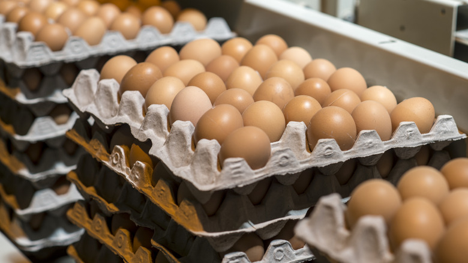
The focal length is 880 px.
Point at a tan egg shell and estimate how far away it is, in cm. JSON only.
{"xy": [332, 127], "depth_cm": 87.2}
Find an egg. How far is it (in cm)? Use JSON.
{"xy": [373, 201], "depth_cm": 71.1}
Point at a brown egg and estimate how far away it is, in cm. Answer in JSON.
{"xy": [416, 223], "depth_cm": 68.0}
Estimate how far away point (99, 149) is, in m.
1.040
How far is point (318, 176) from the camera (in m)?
0.904
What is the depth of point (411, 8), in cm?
119.2
